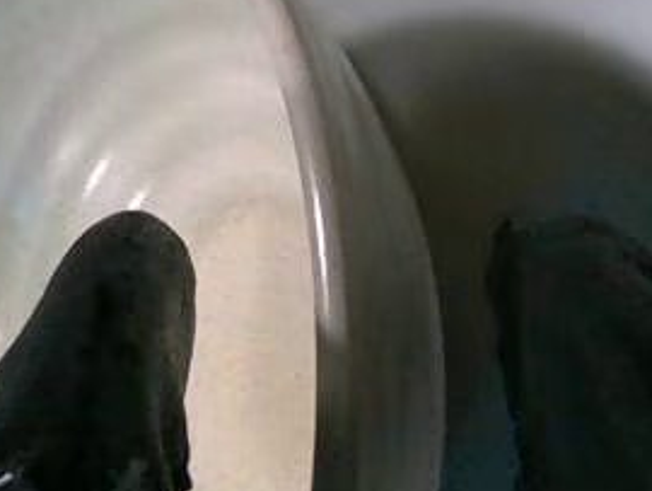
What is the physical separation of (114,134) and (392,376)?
107 millimetres

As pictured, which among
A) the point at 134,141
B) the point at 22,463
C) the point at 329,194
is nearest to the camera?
the point at 22,463

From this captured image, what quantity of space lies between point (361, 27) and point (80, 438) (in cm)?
11.5

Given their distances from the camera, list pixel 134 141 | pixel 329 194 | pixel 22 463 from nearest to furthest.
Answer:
1. pixel 22 463
2. pixel 329 194
3. pixel 134 141

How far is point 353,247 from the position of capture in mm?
96

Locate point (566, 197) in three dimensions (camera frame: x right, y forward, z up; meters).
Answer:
(0.033, 0.138, 0.007)

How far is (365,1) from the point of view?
6.65 inches

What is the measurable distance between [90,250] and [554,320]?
43 mm

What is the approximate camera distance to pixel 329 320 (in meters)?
0.092

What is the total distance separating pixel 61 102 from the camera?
192 millimetres

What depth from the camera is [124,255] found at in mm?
91

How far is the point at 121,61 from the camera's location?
0.183 meters

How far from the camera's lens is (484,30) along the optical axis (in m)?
0.152

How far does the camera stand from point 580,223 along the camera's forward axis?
4.21 inches

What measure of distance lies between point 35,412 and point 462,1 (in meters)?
0.109

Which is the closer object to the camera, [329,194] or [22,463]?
[22,463]

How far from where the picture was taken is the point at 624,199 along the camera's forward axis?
0.429 feet

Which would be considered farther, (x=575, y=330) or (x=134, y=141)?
(x=134, y=141)

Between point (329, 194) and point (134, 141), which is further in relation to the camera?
point (134, 141)

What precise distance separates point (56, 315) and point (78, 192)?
12.3 centimetres

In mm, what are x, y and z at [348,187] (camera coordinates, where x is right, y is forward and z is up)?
(2, 99, 6)

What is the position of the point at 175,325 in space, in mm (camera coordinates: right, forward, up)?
(-14, 90, -7)
